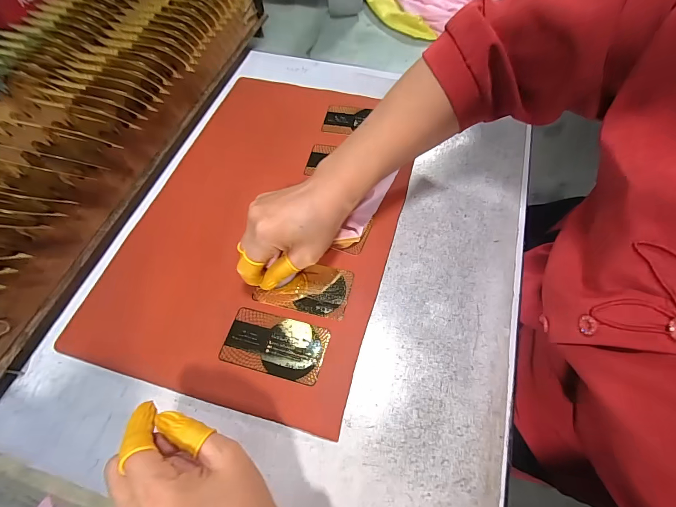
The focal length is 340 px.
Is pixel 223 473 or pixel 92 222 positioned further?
pixel 92 222

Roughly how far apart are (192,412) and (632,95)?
37.1 cm

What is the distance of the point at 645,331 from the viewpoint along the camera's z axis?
17.9 cm

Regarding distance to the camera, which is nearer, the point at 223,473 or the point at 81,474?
the point at 223,473

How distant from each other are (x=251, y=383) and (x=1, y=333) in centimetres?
20.4

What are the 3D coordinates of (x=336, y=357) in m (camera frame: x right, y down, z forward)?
(0.000, 0.088, 0.283)

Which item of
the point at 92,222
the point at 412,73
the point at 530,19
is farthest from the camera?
the point at 92,222

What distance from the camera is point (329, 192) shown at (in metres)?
0.285

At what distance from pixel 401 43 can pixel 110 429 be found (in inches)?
23.24

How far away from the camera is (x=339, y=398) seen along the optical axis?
26.9 centimetres

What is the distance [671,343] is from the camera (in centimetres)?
16.8

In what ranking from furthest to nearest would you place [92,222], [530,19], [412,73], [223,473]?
1. [92,222]
2. [412,73]
3. [530,19]
4. [223,473]

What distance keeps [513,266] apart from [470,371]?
0.114 meters

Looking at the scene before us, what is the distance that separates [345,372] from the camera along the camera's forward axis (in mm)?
278

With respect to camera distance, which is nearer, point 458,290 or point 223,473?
point 223,473

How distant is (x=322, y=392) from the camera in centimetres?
27.0

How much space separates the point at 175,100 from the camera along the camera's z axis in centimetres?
40.2

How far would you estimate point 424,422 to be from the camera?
260mm

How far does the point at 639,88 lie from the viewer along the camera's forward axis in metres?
0.190

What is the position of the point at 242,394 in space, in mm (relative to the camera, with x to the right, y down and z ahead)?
(-77, 115, 274)

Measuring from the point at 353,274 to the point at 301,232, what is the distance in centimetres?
7.2

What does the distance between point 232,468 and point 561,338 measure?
0.232 meters

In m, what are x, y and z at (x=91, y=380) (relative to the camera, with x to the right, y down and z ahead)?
(-0.208, 0.108, 0.291)
